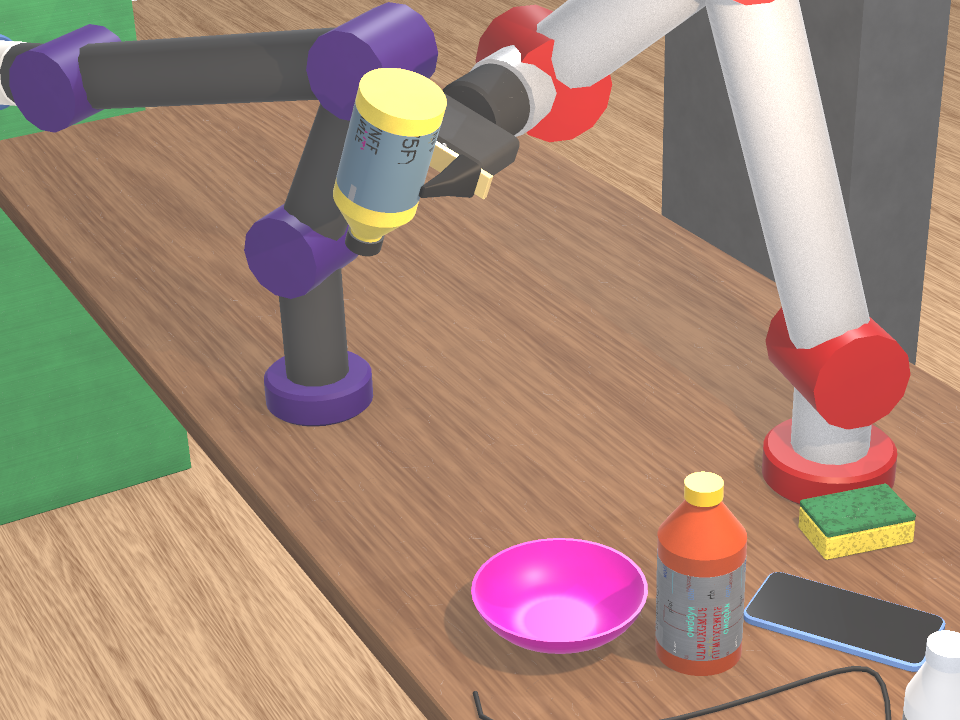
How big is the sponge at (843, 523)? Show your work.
True span: about 9.5 cm
Edge pixels: (803, 532), (911, 510)
Apparent span = sqrt((911 - 803)^2 + (532 - 510)^2) = 110 px
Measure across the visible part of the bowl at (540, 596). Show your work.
True span: about 14.3 cm
Edge pixels: (472, 596), (646, 596)
Apparent span = 646 - 472 = 174 px
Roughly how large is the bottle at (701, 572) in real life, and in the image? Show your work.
True span: about 16.7 cm
Edge pixels: (699, 675), (703, 472)
Apparent span = sqrt((703 - 699)^2 + (675 - 472)^2) = 203 px
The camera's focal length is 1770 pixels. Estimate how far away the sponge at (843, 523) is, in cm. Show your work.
Depth = focal length * true span / apparent span = 1770 * 9.5 / 110 = 152.9 cm
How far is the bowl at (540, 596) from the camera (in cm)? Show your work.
Depth = focal length * true span / apparent span = 1770 * 14.3 / 174 = 145.5 cm
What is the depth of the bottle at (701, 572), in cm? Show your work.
Depth = focal length * true span / apparent span = 1770 * 16.7 / 203 = 145.6 cm
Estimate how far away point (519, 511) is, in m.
1.614
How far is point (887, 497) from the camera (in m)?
1.561
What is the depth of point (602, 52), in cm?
146.4
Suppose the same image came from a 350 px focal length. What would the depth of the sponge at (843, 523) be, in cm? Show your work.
Depth = focal length * true span / apparent span = 350 * 9.5 / 110 = 30.2 cm
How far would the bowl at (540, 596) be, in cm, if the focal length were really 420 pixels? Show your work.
Depth = focal length * true span / apparent span = 420 * 14.3 / 174 = 34.5 cm
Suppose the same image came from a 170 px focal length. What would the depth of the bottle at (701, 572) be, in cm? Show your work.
Depth = focal length * true span / apparent span = 170 * 16.7 / 203 = 14.0 cm
